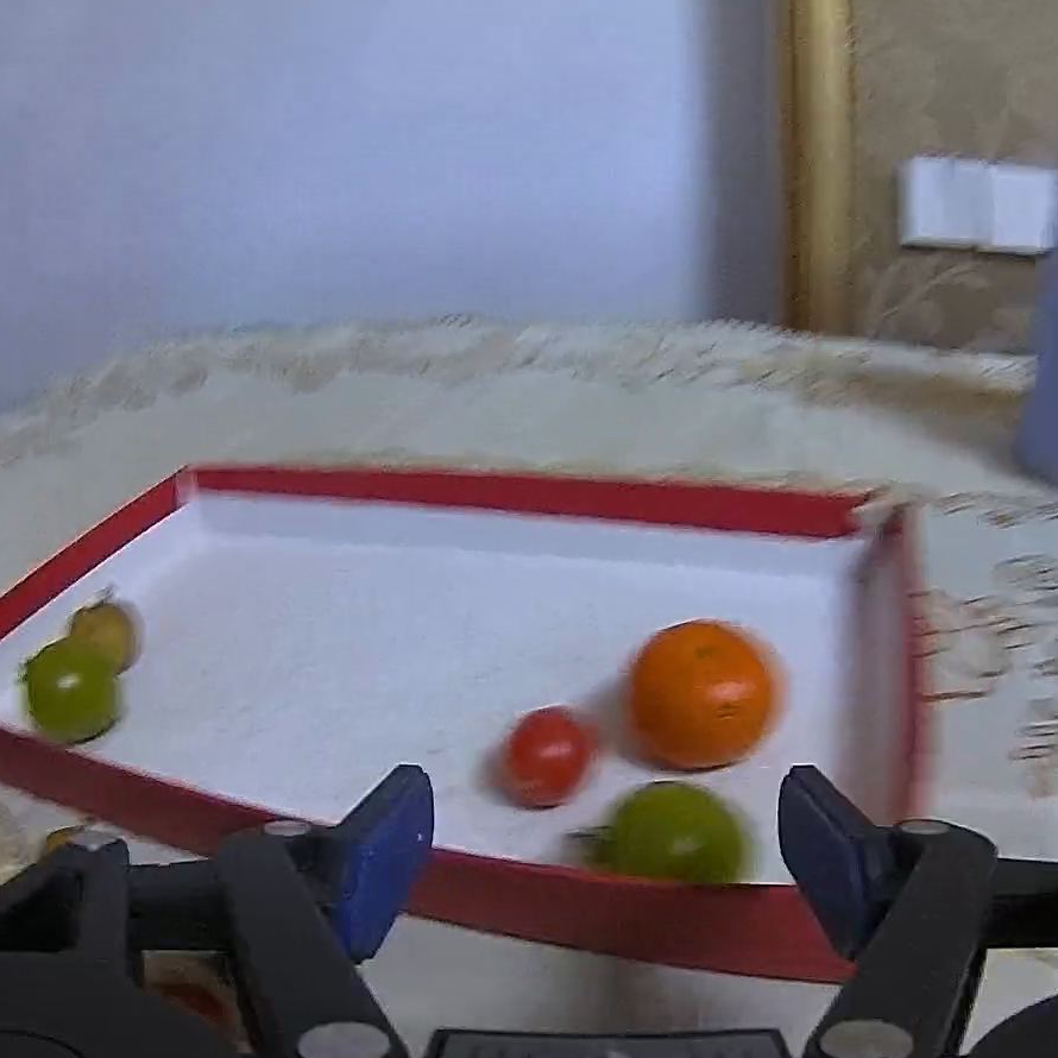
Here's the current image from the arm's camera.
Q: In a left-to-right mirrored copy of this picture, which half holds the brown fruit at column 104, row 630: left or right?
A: Right
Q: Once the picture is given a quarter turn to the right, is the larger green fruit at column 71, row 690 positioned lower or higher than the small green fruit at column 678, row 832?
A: Higher
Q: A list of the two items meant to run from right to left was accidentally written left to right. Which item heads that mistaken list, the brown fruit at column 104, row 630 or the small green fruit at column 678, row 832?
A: The brown fruit
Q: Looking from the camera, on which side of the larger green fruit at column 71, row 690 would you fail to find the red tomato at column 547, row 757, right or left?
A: Left
